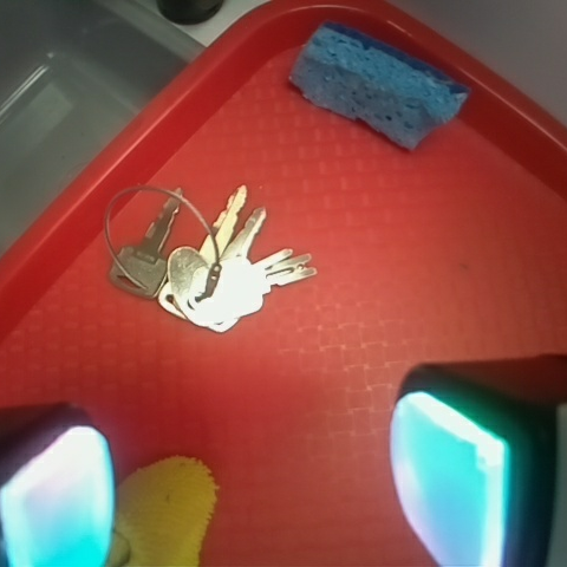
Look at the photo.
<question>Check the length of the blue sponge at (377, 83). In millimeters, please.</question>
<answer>About 64mm</answer>
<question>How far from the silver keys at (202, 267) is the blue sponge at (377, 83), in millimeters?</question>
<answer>About 99mm</answer>
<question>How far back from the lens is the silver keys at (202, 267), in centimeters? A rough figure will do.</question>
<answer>About 15cm</answer>
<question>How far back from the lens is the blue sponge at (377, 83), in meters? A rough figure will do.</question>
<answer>About 0.15m</answer>
